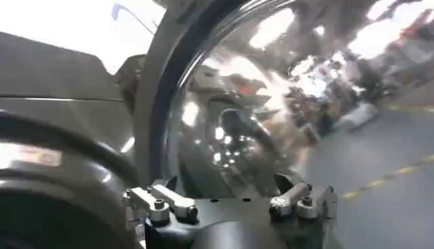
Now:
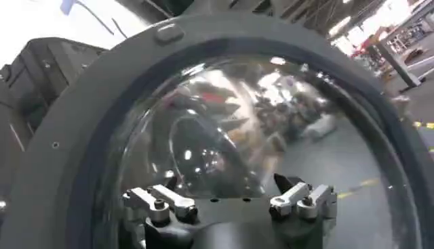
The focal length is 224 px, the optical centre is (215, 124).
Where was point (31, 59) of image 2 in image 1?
[126, 71]
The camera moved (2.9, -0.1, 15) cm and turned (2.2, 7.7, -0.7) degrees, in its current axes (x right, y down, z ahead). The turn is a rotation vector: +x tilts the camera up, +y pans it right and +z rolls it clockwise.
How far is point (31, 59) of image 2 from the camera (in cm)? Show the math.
Same point in image 1: (126, 71)
Lens distortion: small
With the camera's turn undone = (126, 71) rotated by (-2.2, -7.7, 0.7) degrees = (91, 76)
Disparity in x = 91 - 31 = 60 px
Pixels from centre = 91 - 215 = -124 px
Depth = (focal length × move right - pixels from centre × move ahead) / disparity = (224 × 2.9 - (-124) × 15) / 60 = (649.6 - (-1860)) / 60 = 2509.6 / 60 = 41.8 cm
